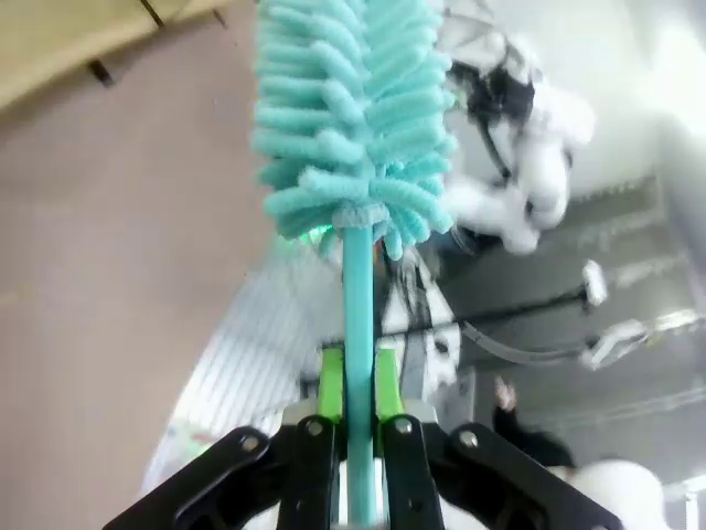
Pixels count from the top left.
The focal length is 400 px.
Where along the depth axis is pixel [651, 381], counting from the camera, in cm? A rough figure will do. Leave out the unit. 215
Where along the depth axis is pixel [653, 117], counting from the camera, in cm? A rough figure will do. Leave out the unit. 275
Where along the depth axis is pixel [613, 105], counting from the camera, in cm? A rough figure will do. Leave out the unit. 292
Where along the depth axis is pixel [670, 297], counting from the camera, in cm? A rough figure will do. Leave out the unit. 242
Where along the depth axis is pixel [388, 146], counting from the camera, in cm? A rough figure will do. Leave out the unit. 12
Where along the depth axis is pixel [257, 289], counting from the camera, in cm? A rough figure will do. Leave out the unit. 92
